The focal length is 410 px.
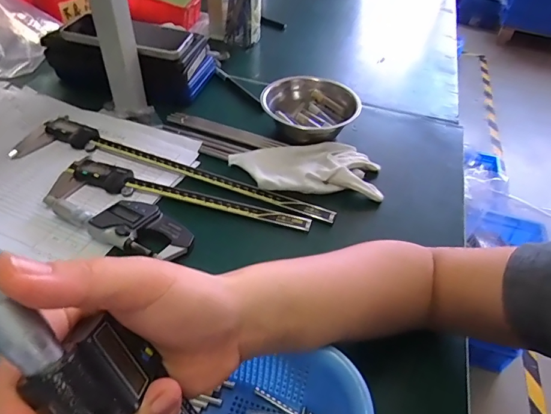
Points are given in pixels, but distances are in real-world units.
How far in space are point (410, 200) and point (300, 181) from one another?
0.135 meters

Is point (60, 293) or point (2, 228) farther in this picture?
point (2, 228)

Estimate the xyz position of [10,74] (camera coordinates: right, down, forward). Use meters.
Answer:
(-0.382, -0.192, 0.613)

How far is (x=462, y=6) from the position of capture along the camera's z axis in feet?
7.884

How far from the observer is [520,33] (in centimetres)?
231.2

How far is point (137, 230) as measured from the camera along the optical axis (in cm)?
41.3

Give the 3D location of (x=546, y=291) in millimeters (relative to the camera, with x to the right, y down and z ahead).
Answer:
(162, 50, 236)

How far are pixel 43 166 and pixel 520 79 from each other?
2.318 m

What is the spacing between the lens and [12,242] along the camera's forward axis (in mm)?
402

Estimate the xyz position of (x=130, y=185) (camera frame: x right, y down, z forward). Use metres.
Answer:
(-0.160, -0.024, 0.463)

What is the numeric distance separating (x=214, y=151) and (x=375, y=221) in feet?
0.708

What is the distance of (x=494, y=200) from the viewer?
101.2 cm

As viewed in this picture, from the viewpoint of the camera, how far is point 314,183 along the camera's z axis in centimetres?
46.1

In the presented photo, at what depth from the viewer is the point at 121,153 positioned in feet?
1.641

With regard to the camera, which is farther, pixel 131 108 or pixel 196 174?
pixel 131 108

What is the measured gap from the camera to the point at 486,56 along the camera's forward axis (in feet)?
7.769

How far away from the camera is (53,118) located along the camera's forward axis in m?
0.537

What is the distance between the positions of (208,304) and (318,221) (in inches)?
10.49

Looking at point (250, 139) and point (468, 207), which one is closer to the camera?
point (250, 139)

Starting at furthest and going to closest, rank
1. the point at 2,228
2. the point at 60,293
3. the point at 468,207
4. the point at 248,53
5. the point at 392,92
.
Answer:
the point at 468,207
the point at 248,53
the point at 392,92
the point at 2,228
the point at 60,293

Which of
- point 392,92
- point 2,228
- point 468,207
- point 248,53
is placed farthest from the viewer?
point 468,207

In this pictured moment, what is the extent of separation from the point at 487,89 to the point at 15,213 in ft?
7.146

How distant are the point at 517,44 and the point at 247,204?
254.2 centimetres
